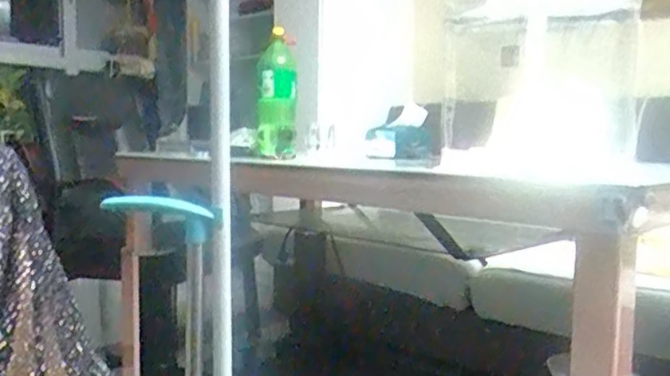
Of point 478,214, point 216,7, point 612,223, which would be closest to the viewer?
point 216,7

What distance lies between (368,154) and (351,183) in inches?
21.72

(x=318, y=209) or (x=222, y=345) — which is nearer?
(x=222, y=345)

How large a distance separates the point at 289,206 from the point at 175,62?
1.460m

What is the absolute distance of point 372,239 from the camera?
201.2cm

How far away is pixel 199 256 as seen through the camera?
64.8 cm

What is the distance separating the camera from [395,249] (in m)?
2.005

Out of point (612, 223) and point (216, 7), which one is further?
point (612, 223)

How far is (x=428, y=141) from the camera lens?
5.013 feet

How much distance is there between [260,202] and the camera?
217.8cm

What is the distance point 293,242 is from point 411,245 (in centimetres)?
45.4

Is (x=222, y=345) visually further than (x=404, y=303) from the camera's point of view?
No

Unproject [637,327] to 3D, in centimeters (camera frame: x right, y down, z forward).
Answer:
(71.4, 33.0, 144.4)

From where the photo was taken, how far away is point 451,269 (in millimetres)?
1968

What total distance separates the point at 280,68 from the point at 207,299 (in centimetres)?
106.1

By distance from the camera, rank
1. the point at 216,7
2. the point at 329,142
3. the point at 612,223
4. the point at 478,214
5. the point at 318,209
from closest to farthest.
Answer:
the point at 216,7 → the point at 612,223 → the point at 478,214 → the point at 329,142 → the point at 318,209

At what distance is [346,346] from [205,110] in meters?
1.823

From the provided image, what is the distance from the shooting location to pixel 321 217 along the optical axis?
2.038 metres

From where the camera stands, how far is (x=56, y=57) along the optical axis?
0.695 meters

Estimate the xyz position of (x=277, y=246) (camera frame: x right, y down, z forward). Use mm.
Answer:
(-213, 216, 2259)

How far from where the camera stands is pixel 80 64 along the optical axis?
690 millimetres

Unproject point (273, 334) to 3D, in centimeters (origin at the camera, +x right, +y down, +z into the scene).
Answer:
(-24.7, 58.9, 245.0)

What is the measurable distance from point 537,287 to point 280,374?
1.146m
